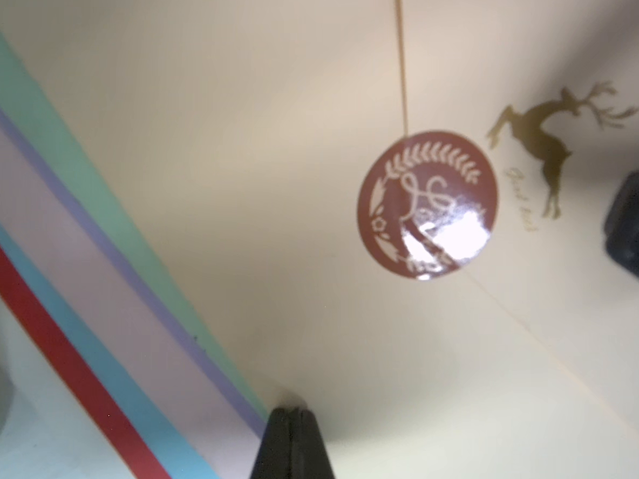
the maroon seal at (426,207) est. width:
31 mm
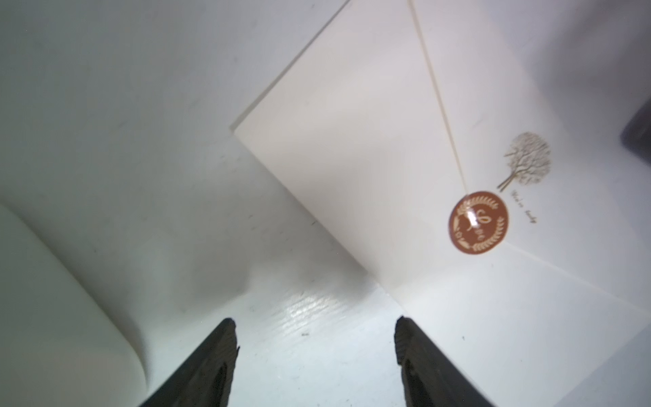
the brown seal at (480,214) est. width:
29 mm
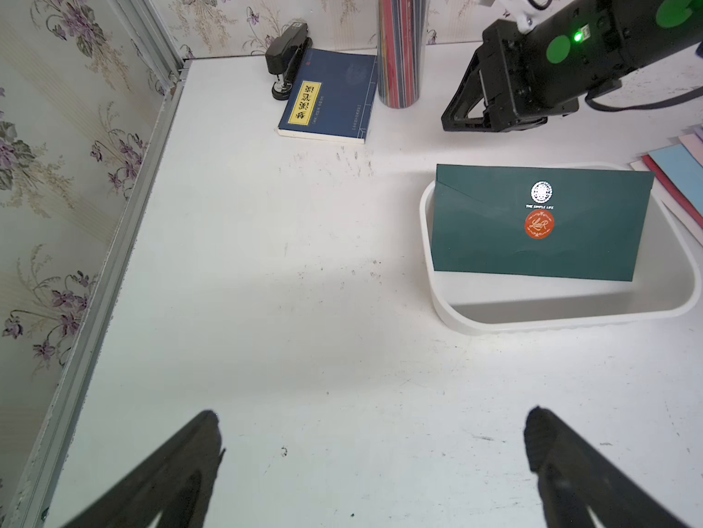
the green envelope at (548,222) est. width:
101 mm
